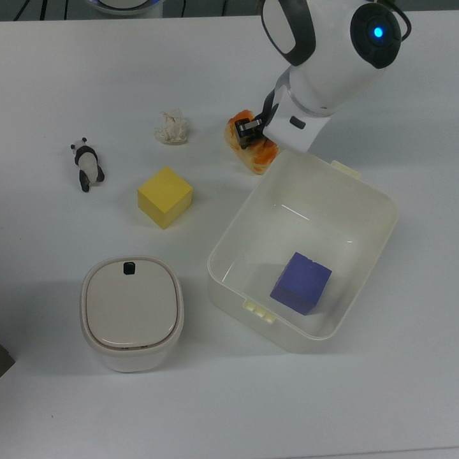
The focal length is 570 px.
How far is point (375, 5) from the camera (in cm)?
62.9
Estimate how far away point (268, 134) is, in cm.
75.6
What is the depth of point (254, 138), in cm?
90.6
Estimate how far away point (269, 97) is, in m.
0.819
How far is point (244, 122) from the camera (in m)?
0.862
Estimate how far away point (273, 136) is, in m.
0.755
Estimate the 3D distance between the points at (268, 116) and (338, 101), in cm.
13.1
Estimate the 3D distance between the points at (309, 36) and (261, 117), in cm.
19.6
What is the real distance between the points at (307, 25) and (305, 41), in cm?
1.8
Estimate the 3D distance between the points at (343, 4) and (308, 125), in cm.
16.4
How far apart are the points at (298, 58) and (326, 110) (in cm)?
8.4
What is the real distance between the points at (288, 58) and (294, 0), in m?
0.072
